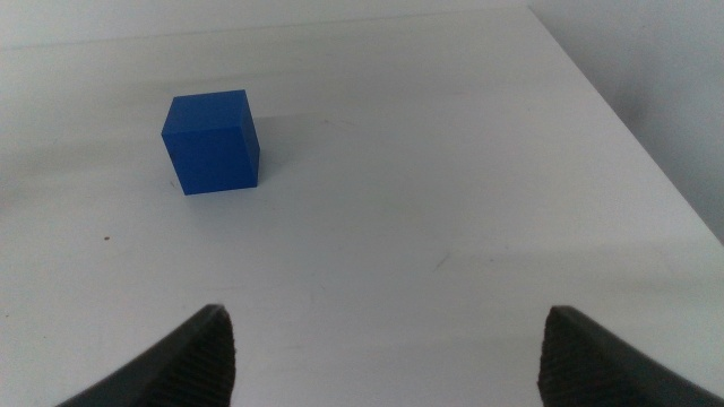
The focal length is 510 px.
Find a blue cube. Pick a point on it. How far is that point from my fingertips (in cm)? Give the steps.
Where the fingertips would meet: pixel (390, 338), depth ≈ 11.9 cm
Blue cube: pixel (212, 143), depth ≈ 34.2 cm
Ahead = object depth − fingertip depth = 34.2 − 11.9 = 22.3 cm
Right of the fingertips ≈ -10.7 cm
Down from the fingertips ≈ -7.1 cm
Distance = √(ahead² + right² + down²) = √(22.3² + (-10.7)² + (-7.1)²) = 25.7 cm
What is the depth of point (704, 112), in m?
0.509
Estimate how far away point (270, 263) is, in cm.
31.2
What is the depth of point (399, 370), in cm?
25.2
